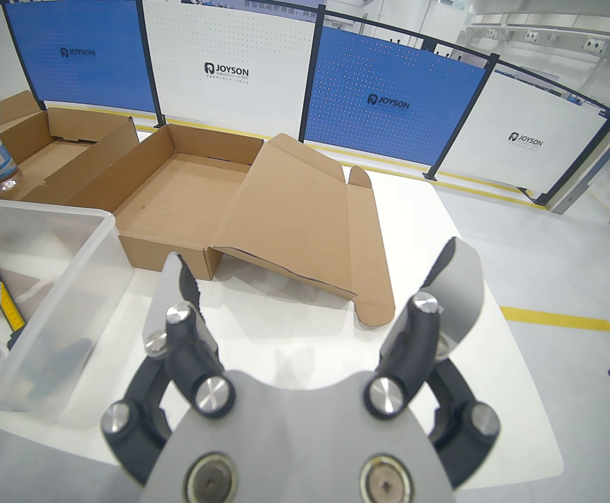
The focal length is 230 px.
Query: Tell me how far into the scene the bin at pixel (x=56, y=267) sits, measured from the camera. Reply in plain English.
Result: From the viewpoint of this photo, the bin at pixel (x=56, y=267) is 11.2 inches away.
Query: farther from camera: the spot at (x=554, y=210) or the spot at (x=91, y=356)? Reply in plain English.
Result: Of the two, the spot at (x=554, y=210) and the spot at (x=91, y=356), the farther is the spot at (x=554, y=210).
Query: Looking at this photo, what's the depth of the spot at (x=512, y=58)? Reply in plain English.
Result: The spot at (x=512, y=58) sits 83.8 inches from the camera.
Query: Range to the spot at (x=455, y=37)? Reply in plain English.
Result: The z-distance from the camera to the spot at (x=455, y=37) is 83.3 inches.
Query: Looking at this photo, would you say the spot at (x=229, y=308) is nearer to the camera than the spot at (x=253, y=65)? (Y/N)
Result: Y
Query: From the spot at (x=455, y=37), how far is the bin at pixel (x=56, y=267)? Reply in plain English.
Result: The straight-line distance between the spot at (x=455, y=37) and the bin at pixel (x=56, y=267) is 132.1 inches.
